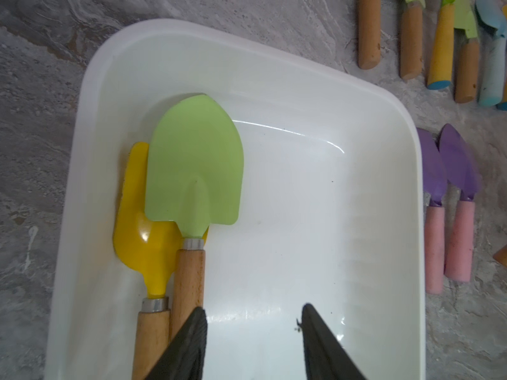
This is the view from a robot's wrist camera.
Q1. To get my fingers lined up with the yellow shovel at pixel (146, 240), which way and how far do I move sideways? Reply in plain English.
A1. Roughly 7.4 centimetres to the left for the yellow shovel at pixel (146, 240).

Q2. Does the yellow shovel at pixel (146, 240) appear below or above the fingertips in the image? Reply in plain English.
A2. In the image, the yellow shovel at pixel (146, 240) is above the fingertips.

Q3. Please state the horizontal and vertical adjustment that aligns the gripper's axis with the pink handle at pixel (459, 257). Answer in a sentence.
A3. The alignment correction needed for the pink handle at pixel (459, 257) in the end effector's frame is 27.2 centimetres to the right and 11.0 centimetres down.

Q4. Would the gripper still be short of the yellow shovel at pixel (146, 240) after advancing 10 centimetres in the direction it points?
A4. no

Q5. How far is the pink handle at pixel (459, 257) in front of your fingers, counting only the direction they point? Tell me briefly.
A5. Estimated 15.3 centimetres.

